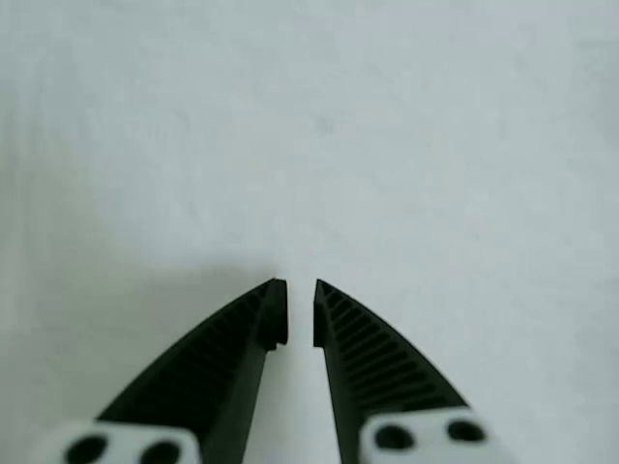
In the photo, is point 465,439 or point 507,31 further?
point 507,31

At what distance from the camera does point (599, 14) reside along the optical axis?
19.2 cm

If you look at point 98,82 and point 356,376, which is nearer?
point 356,376

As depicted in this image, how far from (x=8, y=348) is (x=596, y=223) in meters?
0.244

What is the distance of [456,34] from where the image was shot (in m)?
0.193

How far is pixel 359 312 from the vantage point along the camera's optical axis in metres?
0.119

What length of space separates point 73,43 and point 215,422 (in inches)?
6.97

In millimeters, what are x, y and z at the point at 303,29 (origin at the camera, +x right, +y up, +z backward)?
(-3, 89, -191)

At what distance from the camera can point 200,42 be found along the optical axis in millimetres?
187

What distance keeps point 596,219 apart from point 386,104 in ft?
0.332

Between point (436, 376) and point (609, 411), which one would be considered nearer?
point (436, 376)

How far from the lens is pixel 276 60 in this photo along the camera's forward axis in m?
0.188

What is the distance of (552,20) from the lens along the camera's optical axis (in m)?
0.193

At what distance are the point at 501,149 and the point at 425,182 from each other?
0.036 m

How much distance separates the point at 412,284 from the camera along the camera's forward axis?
0.597ft

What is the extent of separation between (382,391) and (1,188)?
17.1 cm

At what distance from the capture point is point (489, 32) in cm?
19.3

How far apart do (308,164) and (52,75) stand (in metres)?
0.113

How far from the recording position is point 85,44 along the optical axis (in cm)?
18.6

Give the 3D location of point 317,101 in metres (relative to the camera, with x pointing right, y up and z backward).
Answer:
(0.004, 0.057, -0.188)

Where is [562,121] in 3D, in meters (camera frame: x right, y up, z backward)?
(0.109, 0.048, -0.189)
